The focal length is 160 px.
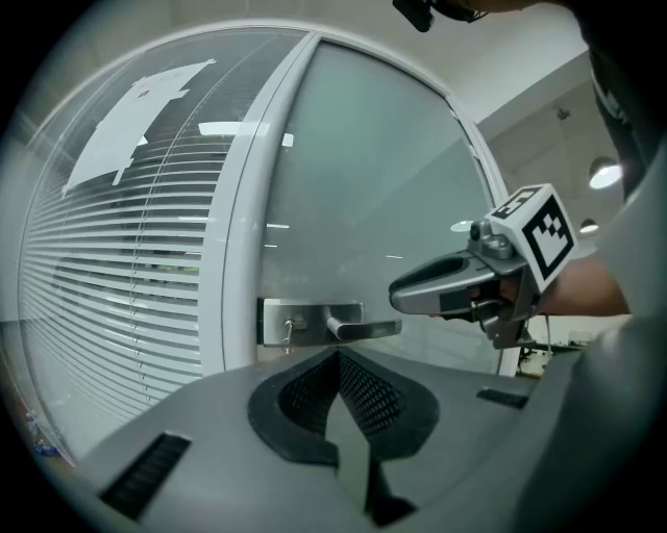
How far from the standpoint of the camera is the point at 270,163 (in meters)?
0.215

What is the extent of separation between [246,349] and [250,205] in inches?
7.45

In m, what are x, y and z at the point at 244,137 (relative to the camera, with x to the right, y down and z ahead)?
(-0.145, -0.207, 0.189)

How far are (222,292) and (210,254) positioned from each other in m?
0.049

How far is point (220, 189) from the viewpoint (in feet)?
0.568

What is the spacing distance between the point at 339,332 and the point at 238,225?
7.47 inches

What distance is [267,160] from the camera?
209 millimetres

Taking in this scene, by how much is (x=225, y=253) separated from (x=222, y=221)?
0.043 meters

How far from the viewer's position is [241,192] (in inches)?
7.28

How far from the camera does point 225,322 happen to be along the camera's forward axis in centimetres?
16.1

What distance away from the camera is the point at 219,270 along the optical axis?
0.544ft

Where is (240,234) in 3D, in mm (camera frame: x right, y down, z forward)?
(-120, -41, 180)

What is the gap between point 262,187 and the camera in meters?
0.205

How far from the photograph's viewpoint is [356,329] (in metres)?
0.204

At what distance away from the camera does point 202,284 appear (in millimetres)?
157

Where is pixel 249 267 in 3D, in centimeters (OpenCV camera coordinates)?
(-10.9, 0.1, 18.7)

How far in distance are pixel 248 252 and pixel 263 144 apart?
0.595 ft
